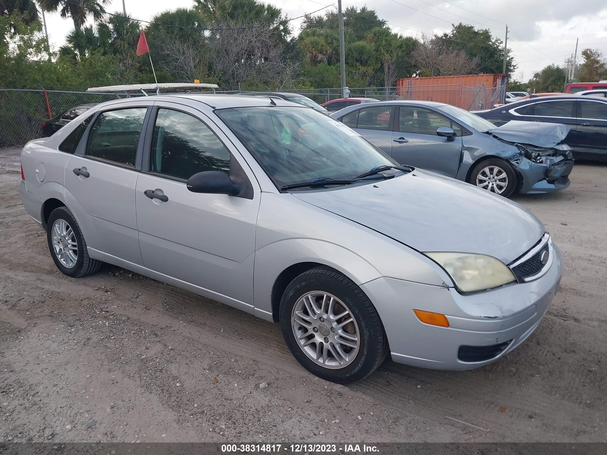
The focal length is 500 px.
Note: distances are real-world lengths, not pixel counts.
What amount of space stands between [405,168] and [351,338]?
177 cm

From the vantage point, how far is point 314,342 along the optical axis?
312 cm

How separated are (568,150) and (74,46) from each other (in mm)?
25949

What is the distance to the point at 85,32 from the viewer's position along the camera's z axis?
87.7 feet

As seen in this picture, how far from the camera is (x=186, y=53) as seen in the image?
2788 cm

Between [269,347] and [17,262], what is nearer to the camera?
[269,347]

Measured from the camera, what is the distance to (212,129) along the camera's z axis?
3535 mm

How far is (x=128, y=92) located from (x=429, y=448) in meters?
15.9

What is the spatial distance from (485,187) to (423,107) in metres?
1.62

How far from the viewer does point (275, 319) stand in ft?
10.9

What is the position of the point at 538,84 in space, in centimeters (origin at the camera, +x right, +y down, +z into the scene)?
(3701, -2255, 7825)

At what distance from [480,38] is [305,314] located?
60.2 m

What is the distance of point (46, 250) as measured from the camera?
571 centimetres

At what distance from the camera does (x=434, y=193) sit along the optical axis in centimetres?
349

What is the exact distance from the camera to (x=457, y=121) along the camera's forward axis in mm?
7836

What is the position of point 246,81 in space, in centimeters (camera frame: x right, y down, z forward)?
(-324, -826, 2811)

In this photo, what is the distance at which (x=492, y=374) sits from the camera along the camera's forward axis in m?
3.21

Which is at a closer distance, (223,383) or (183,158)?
(223,383)

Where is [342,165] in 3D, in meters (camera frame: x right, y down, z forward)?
(0.29, -0.46, 3.71)

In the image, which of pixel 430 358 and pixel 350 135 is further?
pixel 350 135

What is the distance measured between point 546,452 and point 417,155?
5.91 m

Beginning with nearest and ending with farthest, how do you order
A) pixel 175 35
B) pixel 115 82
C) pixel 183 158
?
1. pixel 183 158
2. pixel 115 82
3. pixel 175 35

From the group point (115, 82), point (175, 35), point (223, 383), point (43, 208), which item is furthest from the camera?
point (175, 35)
